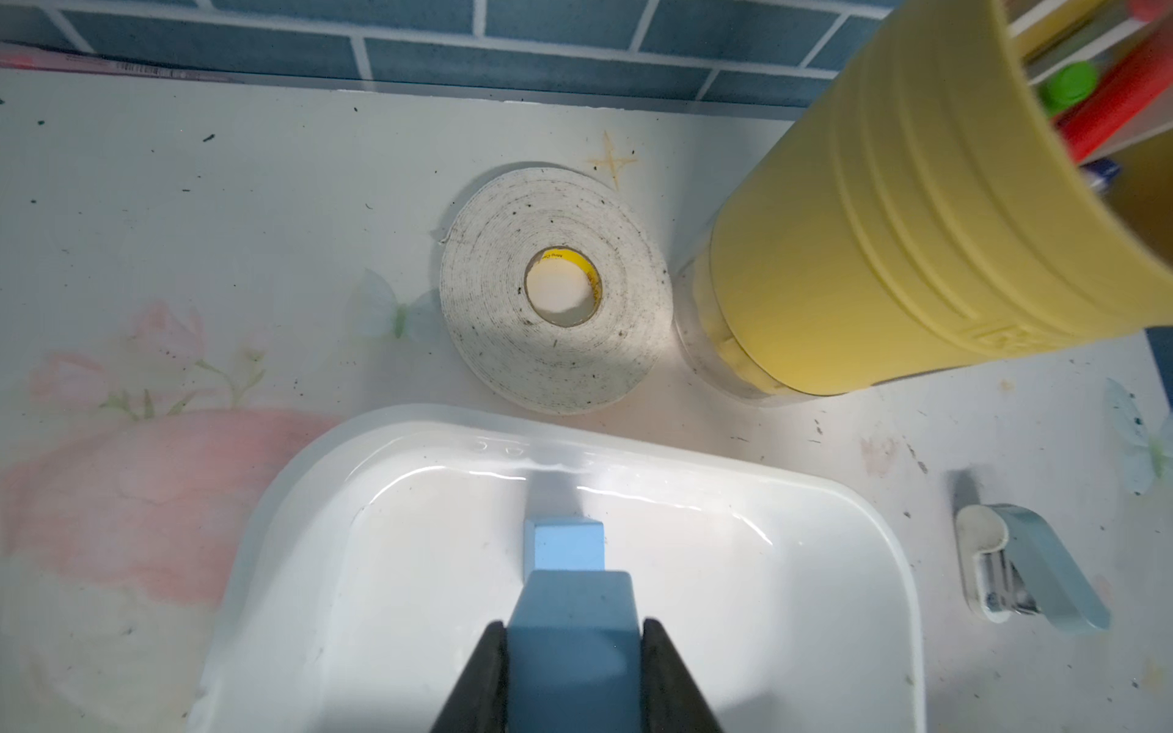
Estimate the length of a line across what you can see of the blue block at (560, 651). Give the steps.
Real span ≈ 2.6 cm
Opposite edges: (507, 651), (639, 651)
Apparent span = 639 − 507 = 132 px
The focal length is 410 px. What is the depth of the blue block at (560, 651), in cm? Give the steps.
Distance = focal length × real span / apparent span = 410 × 2.6 / 132 = 8.1 cm
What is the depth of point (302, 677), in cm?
15.8
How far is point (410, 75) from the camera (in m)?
0.22
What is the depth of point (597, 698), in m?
0.08
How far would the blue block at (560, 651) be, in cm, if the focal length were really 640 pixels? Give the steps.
Distance = focal length × real span / apparent span = 640 × 2.6 / 132 = 12.6 cm
